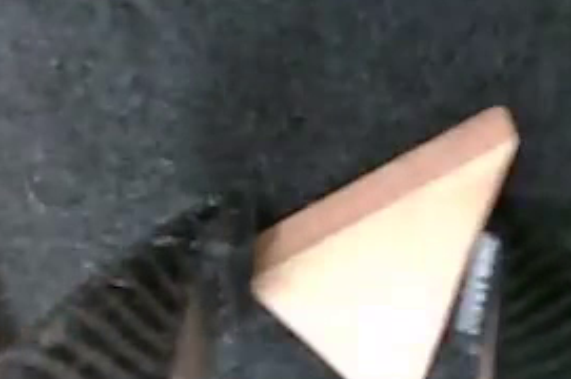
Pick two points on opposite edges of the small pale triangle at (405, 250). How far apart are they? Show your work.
Real size ~ 2.1 cm
Edge pixels: (303, 210), (467, 275)
Apparent size = sqrt((467 - 303)**2 + (275 - 210)**2) = 176 px
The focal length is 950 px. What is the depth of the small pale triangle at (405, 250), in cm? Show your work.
Depth = focal length * real size / apparent size = 950 * 2.1 / 176 = 11.3 cm
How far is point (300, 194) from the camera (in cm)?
11.0
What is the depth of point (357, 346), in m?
0.119
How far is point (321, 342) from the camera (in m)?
0.118
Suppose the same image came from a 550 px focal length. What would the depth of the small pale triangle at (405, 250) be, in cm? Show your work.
Depth = focal length * real size / apparent size = 550 * 2.1 / 176 = 6.6 cm
